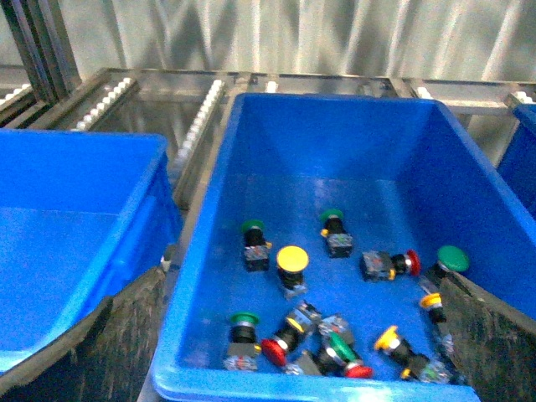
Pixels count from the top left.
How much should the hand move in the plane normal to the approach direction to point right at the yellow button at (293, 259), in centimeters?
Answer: Right by 2.5 cm, down by 20.6 cm.
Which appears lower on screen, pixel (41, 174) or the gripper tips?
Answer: The gripper tips.
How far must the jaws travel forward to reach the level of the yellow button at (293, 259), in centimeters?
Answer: Around 26.2 cm.
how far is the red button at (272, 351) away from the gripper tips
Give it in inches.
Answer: Around 11.6 in.
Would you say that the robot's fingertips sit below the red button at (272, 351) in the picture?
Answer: No.
